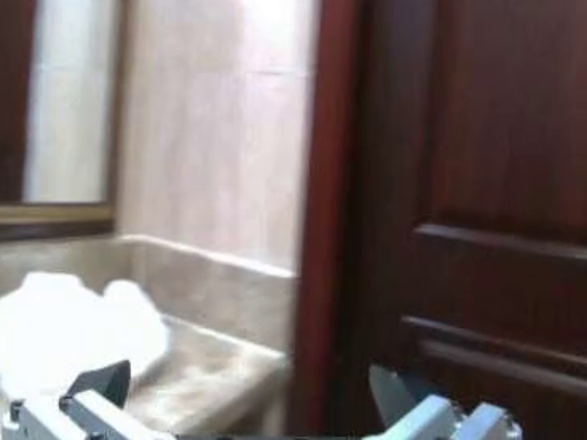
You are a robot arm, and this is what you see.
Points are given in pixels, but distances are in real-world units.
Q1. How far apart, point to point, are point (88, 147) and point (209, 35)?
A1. 35.8 centimeters

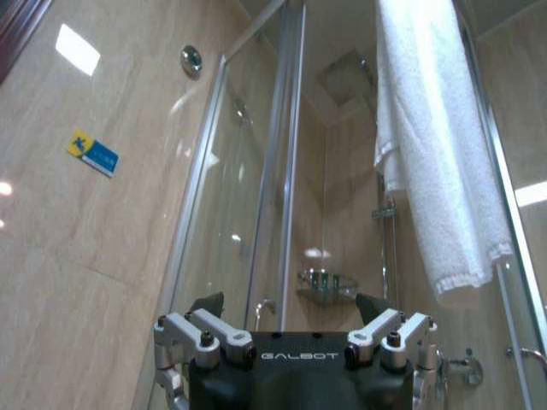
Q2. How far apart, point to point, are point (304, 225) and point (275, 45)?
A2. 72.6 centimeters

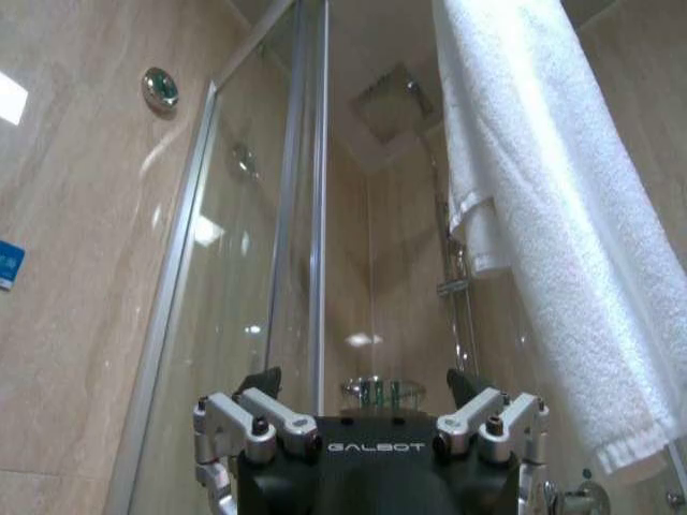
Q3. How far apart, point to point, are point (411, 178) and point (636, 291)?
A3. 119.6 centimeters

